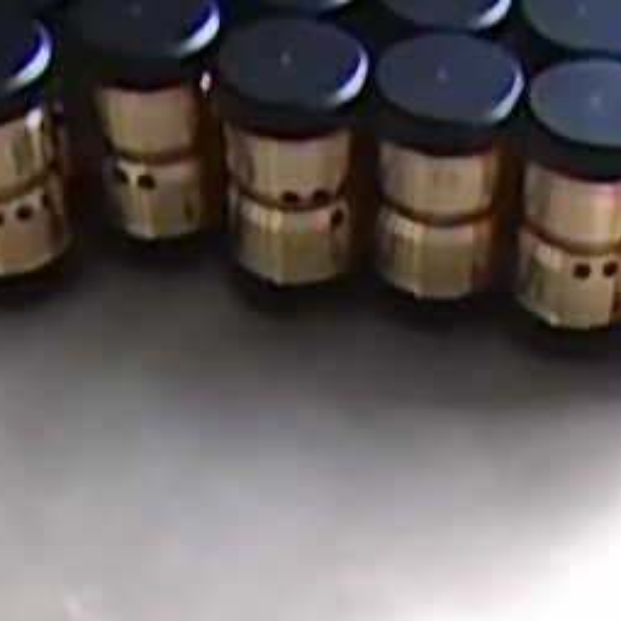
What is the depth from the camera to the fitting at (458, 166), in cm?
52.7
